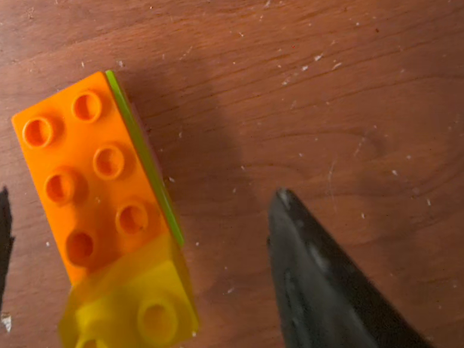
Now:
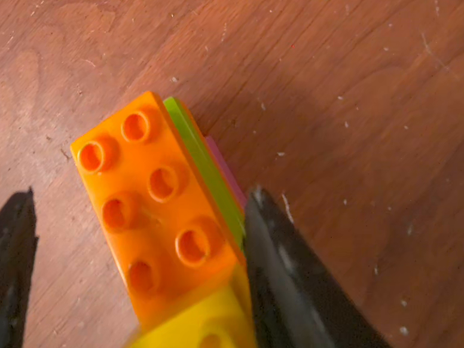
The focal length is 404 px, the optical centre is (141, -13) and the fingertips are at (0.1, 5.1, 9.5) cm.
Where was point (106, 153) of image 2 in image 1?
[53, 131]
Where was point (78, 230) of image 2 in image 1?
out of view
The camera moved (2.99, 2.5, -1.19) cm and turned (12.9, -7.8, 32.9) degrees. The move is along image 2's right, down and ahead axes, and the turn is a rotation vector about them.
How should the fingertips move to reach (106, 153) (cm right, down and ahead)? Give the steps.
Match in image 1: (53, 131)
Lens distortion: small
Corrected for the turn = (53, 131) rotated by (-12.9, 7.8, -32.9) degrees = (229, 251)
Parallax in x = 229 - 106 = 123 px
Pixels from centre = 229 - 141 = 88 px
Depth = (focal length * move right - pixels from centre * move ahead) / parallax = (404 * 2.99 - 88 * (-1.19)) / 123 = (1207.96 - (-104.72)) / 123 = 1312.68 / 123 = 10.7 cm
Right of the camera ~ -0.9 cm
Down from the camera ~ 4.1 cm
From the fingertips = (right, down, depth) - fingertips = (-0.9, 4.1, 10.7) - (0.1, 5.1, 9.5) = (-1.0, -1.0, 1.2) cm
Between the fingers? maybe
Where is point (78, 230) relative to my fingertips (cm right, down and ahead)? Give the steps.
Match in image 1: out of view, so can't triangulate
Depth ~ 18.0 cm
Right of the camera ~ -2.8 cm
Down from the camera ~ 10.1 cm
From the fingertips = (right, down, depth) - fingertips = (-2.8, 10.1, 18.0) - (0.1, 5.1, 9.5) = (-2.9, 5.0, 8.5) cm
Between the fingers? no
